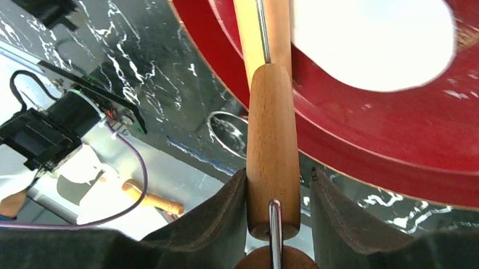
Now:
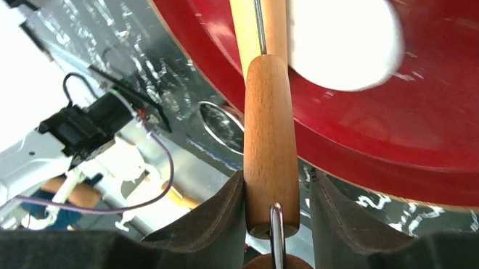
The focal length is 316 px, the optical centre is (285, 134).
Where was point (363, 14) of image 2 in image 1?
[430, 40]
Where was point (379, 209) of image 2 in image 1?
[387, 207]
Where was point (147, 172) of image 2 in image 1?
[103, 171]
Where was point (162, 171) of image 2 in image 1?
[118, 170]
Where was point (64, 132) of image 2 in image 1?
[24, 142]
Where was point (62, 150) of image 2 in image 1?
[25, 163]
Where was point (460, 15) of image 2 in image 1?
out of view
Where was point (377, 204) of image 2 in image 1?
[386, 202]
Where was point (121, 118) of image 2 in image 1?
[87, 121]
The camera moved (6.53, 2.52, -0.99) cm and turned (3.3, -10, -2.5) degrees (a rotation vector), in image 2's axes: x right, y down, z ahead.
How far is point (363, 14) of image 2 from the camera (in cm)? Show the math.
Match in image 1: (430, 40)
Lens distortion: small
Corrected for the turn = (430, 40) rotated by (-3.3, 10, 2.5) degrees = (504, 59)
Parallax in x = 504 - 363 = 141 px
Pixels from centre = 504 - 285 = 219 px
Depth = (focal length * move right - pixels from centre * move ahead) / parallax = (316 * 6.53 - 219 * (-0.99)) / 141 = (2063.48 - (-216.81)) / 141 = 2280.29 / 141 = 16.2 cm
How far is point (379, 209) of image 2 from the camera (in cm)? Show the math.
Match in image 1: (387, 207)
Lens distortion: small
Corrected for the turn = (387, 207) rotated by (-3.3, 10, 2.5) degrees = (450, 239)
Parallax in x = 450 - 379 = 71 px
Pixels from centre = 450 - 285 = 165 px
Depth = (focal length * move right - pixels from centre * move ahead) / parallax = (316 * 6.53 - 165 * (-0.99)) / 71 = (2063.48 - (-163.35)) / 71 = 2226.83 / 71 = 31.4 cm
